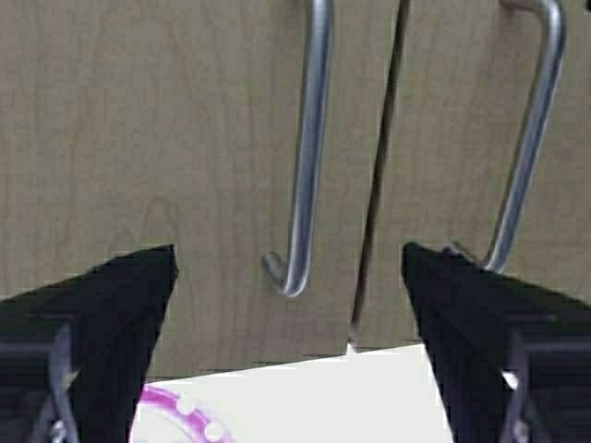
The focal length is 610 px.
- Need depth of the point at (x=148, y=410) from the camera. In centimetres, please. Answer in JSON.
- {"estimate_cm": 52.3}
